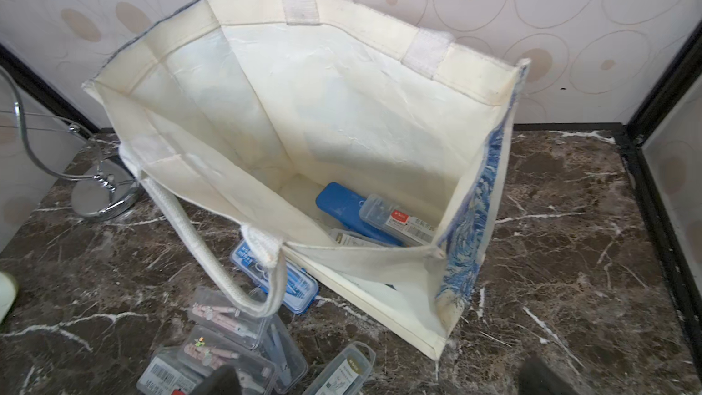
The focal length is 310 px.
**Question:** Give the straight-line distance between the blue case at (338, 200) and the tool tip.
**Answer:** 39.7 cm.

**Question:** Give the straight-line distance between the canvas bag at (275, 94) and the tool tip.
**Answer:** 37.7 cm.

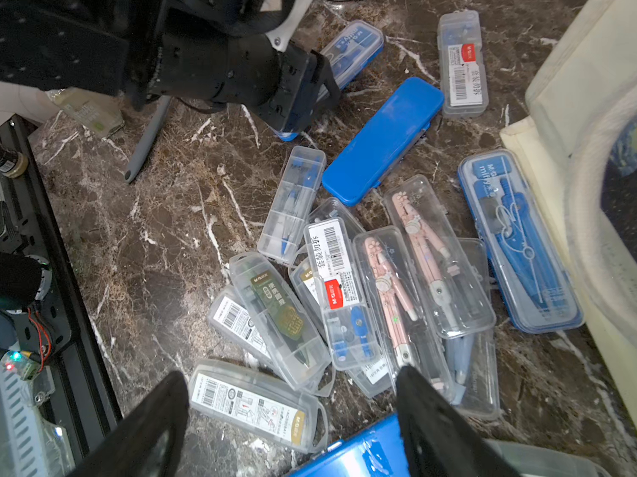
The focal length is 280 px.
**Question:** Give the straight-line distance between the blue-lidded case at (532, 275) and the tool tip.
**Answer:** 25.5 cm.

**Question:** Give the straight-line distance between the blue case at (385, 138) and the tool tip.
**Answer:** 27.6 cm.

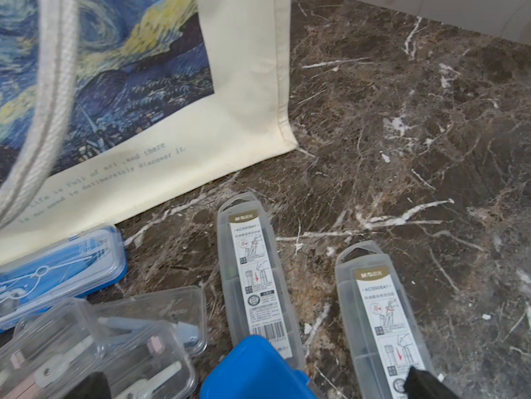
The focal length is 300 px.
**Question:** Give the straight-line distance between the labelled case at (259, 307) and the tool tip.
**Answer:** 10.9 cm.

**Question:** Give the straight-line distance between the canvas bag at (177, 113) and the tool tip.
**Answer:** 21.3 cm.

